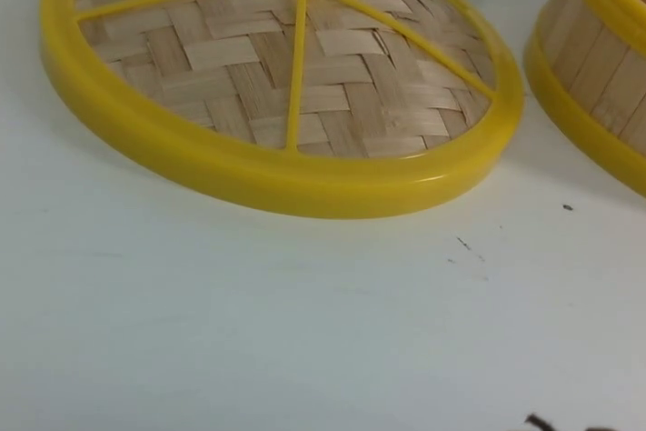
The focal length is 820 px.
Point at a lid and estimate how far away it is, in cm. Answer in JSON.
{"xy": [283, 75], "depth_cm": 32.5}
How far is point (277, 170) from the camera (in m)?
0.299
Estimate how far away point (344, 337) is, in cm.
27.2
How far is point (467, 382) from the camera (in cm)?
26.9
